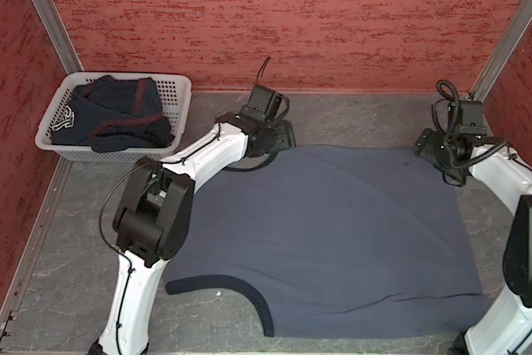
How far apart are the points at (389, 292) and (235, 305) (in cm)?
32.5
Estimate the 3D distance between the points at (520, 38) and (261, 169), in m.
0.769
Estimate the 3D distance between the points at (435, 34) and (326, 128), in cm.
38.9
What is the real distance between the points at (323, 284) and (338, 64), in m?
0.614
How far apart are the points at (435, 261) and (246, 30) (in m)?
0.730
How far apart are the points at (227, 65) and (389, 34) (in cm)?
45.7
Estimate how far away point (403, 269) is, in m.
0.918
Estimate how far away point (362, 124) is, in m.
1.174
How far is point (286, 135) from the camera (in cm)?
92.0
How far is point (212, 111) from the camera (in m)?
1.201
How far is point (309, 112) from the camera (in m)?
1.202
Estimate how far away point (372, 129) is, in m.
1.162
